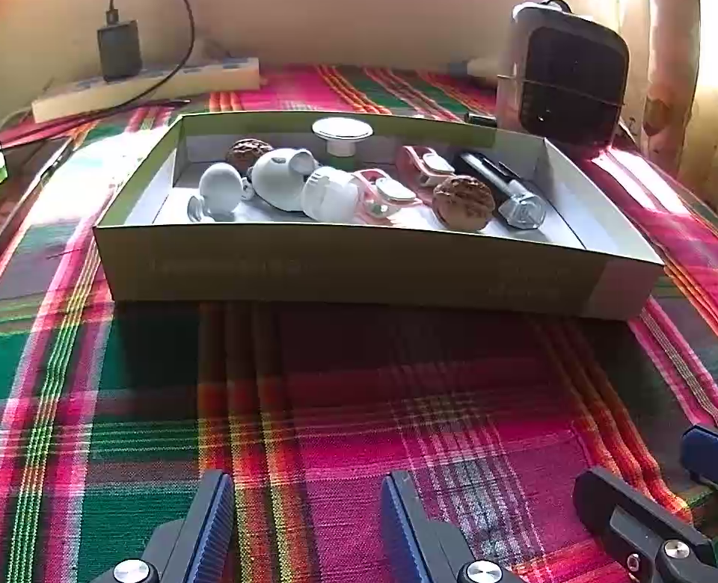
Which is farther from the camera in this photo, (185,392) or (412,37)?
(412,37)

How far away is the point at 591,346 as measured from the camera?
0.603 feet

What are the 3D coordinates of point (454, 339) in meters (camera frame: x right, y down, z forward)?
(0.037, 0.018, 0.176)

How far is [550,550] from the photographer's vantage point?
0.111m

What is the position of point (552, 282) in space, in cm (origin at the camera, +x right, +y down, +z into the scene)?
(8.0, -0.6, 17.9)

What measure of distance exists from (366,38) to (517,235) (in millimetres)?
457

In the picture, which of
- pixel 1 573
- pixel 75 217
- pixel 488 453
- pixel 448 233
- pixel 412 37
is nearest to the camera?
pixel 1 573

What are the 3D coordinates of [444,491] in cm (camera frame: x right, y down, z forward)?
(2.6, 5.8, 12.5)

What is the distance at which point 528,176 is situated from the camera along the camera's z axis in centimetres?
30.5

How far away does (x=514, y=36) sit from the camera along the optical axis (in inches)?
13.00

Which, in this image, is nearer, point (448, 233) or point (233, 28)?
point (448, 233)

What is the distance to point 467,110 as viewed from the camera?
1.522 feet

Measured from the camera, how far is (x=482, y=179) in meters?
0.257

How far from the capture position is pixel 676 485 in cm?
13.1

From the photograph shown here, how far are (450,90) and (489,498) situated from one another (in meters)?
0.516

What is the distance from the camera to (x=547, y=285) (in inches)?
7.08

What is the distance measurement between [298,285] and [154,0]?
1.717ft

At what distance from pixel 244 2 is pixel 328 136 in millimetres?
405

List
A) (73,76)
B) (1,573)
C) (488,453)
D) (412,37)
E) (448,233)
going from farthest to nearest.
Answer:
(412,37)
(73,76)
(448,233)
(488,453)
(1,573)

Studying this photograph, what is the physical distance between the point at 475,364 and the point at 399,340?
3.0 cm

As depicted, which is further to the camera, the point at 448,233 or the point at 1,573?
the point at 448,233

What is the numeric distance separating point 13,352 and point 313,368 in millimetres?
124

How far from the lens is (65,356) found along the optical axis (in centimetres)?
14.9
